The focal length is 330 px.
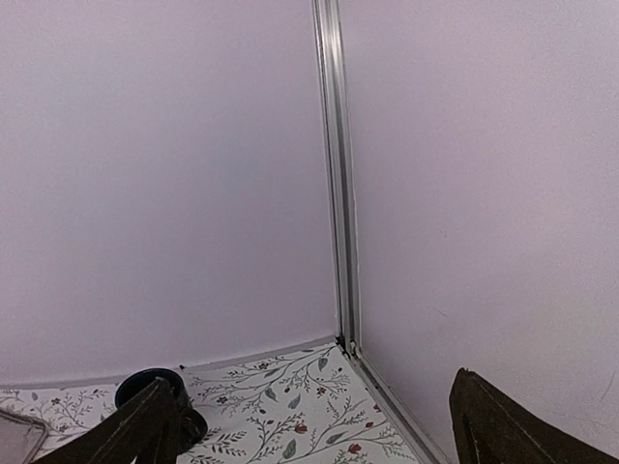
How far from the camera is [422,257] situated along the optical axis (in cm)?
34.8

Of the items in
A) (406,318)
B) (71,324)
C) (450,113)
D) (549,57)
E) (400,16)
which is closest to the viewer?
(549,57)

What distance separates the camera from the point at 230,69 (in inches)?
16.78

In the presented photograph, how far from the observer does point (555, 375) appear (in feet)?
0.585

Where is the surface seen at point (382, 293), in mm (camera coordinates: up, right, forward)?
(-90, 102, 458)

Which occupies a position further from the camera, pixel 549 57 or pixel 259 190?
pixel 259 190

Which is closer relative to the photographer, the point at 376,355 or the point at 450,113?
the point at 450,113

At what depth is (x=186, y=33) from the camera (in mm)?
392

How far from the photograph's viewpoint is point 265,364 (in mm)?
494

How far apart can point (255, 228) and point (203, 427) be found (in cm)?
29.3

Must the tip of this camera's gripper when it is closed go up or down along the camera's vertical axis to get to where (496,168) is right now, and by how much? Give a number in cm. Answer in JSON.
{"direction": "up", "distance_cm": 10.0}

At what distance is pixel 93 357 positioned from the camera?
0.456m

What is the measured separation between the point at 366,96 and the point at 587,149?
0.999 feet

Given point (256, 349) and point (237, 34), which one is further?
point (256, 349)

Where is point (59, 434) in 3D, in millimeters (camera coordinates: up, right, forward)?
(-297, -365, 317)

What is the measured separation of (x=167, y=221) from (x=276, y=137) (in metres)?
0.202

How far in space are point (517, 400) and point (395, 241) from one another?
0.238 meters

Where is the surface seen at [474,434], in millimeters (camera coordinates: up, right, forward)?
(-62, 50, 79)

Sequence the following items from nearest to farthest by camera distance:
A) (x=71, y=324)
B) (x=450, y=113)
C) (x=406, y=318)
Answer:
1. (x=450, y=113)
2. (x=406, y=318)
3. (x=71, y=324)

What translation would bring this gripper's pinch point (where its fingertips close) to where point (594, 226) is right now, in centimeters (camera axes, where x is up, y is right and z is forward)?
(5.4, 16.9, 5.4)

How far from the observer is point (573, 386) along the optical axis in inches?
6.37

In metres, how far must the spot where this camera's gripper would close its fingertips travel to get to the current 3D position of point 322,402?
0.362

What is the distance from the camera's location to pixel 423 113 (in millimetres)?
299

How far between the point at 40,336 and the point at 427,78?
68.3cm

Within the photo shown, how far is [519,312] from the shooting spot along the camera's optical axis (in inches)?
8.50

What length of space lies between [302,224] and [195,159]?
191 mm

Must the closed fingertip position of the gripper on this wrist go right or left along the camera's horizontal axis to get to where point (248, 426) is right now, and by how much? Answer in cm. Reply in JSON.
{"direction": "left", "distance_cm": 8.2}
